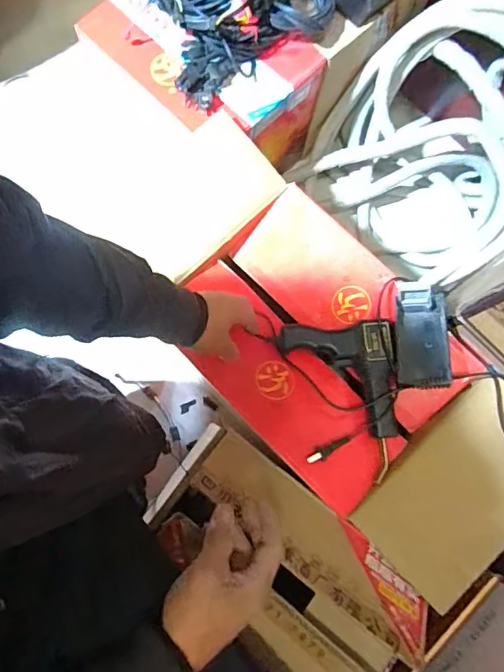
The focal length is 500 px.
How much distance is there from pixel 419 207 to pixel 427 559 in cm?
66.5

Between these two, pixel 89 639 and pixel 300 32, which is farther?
pixel 300 32

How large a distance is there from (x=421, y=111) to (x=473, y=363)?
61.2 cm

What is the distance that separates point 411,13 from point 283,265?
0.474 metres

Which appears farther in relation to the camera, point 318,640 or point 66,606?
point 318,640

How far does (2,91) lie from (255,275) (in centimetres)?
75.1

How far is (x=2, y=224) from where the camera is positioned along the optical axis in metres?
0.322

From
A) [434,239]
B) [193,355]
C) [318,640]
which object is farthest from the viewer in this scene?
[434,239]

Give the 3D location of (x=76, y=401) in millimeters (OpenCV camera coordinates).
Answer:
(-171, 63, 471)

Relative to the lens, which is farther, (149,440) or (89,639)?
(149,440)

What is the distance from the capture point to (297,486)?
0.640 metres

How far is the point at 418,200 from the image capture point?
3.333 ft

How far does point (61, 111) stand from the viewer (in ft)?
3.441

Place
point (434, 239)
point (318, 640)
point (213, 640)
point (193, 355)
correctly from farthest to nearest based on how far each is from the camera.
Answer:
point (434, 239) → point (193, 355) → point (318, 640) → point (213, 640)

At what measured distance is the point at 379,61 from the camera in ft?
2.724

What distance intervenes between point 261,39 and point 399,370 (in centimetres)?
52.1

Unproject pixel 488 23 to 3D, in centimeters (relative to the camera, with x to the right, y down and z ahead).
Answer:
(34.6, -46.1, 75.3)

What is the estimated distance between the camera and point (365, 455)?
682 mm

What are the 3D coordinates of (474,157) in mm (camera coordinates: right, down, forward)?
(406, -331, 944)

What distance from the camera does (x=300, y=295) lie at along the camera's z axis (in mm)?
753

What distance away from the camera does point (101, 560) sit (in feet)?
1.576

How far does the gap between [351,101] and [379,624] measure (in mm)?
808

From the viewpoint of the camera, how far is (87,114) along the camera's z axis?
1.060 metres
